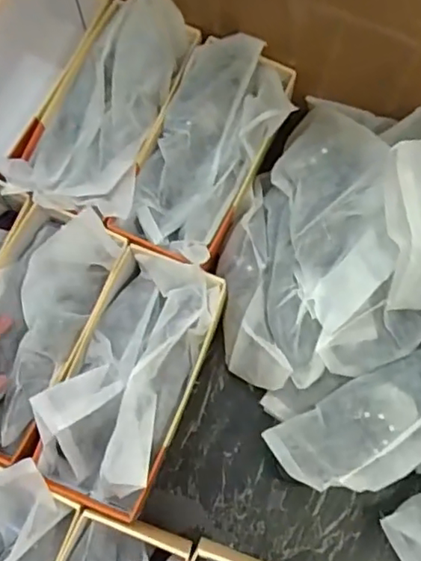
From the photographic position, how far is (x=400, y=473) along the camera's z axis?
1.946ft

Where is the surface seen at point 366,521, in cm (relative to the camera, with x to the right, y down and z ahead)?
(18.5, 28.5, 65.7)

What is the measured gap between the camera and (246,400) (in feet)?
2.268

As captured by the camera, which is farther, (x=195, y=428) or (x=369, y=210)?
(x=195, y=428)

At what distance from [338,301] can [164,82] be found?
1.179 ft

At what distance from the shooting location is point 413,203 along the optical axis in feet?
1.856

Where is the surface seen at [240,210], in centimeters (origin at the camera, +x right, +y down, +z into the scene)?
(3.6, -8.2, 68.7)

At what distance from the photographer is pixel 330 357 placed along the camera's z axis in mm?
648

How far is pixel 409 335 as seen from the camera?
0.633 metres

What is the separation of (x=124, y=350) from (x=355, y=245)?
0.896 ft

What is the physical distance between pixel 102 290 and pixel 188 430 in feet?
0.665

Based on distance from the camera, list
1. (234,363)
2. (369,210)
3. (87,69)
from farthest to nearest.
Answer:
(87,69), (234,363), (369,210)

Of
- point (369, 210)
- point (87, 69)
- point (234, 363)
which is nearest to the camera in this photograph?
point (369, 210)

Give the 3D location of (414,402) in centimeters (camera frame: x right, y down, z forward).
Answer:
(22.3, 13.3, 61.5)

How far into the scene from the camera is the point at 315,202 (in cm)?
64.5

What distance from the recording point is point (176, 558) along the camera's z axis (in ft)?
1.884

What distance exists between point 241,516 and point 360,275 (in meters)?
0.313

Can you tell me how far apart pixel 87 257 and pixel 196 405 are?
0.734ft

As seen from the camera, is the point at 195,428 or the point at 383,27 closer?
the point at 383,27

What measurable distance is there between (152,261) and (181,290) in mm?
58

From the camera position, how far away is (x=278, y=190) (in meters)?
0.706

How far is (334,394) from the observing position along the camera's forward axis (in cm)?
65.5
